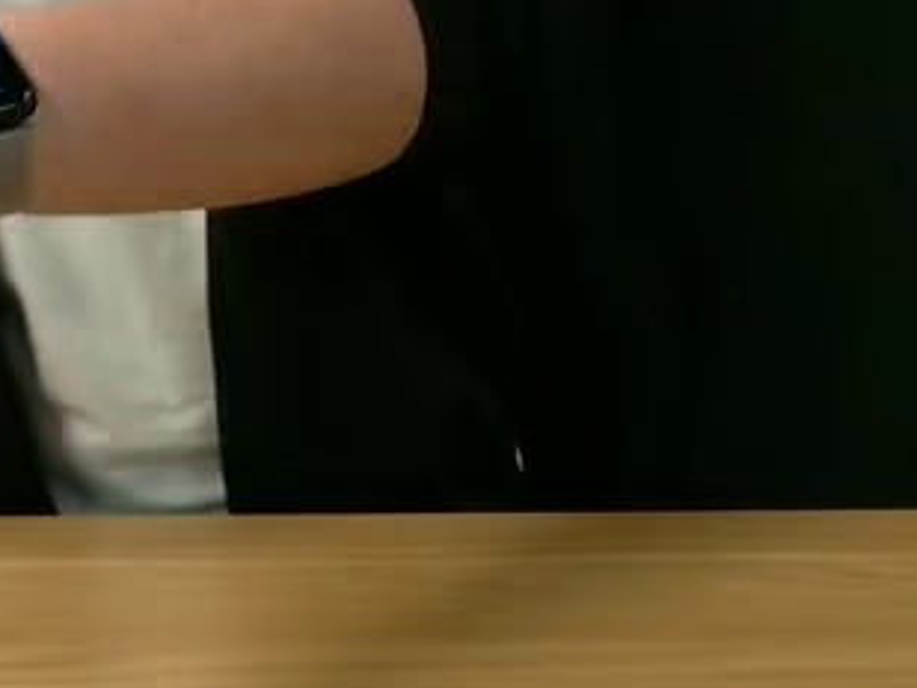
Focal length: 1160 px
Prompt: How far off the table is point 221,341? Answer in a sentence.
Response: Measured up from the table, point 221,341 is at 3.9 inches.

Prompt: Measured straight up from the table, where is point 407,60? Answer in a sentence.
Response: Relative to the table, the height of point 407,60 is 9.7 inches.

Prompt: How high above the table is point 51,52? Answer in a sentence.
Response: Point 51,52 is 10.1 inches above the table.

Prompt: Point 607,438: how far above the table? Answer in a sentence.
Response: Relative to the table, the height of point 607,438 is 0.8 inches.

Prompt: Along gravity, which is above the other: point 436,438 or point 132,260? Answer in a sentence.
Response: The one that's higher is point 132,260.

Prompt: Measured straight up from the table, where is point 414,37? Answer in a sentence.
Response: Point 414,37 is 10.0 inches above the table.

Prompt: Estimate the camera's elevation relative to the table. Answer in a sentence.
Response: The camera is 10.3 inches above the table.

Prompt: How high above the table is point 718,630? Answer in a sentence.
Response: Point 718,630 is 0.0 inches above the table.

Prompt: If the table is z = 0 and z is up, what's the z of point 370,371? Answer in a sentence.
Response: Point 370,371 is 3.1 inches above the table.

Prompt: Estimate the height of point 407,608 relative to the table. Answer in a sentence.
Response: Measured up from the table, point 407,608 is at 0.0 inches.

